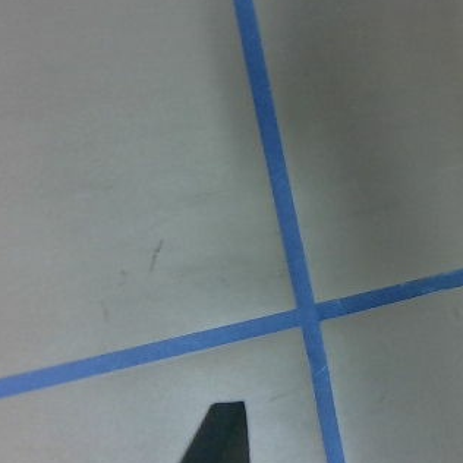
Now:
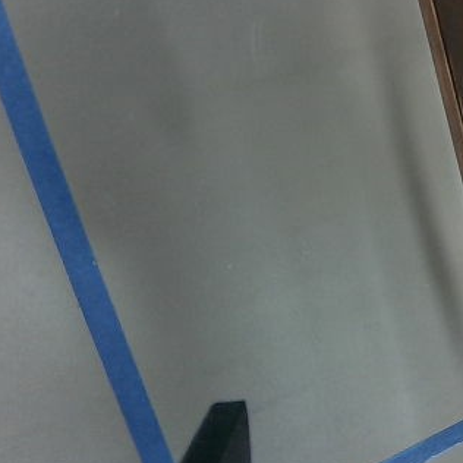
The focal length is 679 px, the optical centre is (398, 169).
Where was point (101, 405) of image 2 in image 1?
[261, 185]
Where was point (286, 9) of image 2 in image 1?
out of view
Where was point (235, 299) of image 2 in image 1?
[356, 132]
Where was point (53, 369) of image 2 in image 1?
[235, 154]
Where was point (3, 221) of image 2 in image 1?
[218, 51]
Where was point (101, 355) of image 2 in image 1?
[265, 151]
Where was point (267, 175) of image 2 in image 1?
[389, 49]
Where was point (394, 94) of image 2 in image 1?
out of view
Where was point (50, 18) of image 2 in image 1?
out of view
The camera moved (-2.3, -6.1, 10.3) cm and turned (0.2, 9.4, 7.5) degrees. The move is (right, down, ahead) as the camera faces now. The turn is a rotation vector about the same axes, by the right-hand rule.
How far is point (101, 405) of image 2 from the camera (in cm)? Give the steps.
Match in image 1: (261, 185)
Lens distortion: small
With the camera's turn undone = (261, 185) rotated by (-0.2, -9.4, -7.5) degrees = (144, 214)
Parallax in y = 214 - 405 = -191 px
Pixels from centre = 214 - 169 = 45 px
Depth = (focal length * move down - pixels from centre * move ahead) / parallax = (679 * (-6.1) - 45 * 10.3) / (-191) = (-4141.9 - 463.5) / (-191) = -4605.4 / (-191) = 24.1 cm
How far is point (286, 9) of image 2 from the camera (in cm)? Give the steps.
Match in image 1: out of view, so can't triangulate
Estimated depth: about 26.1 cm
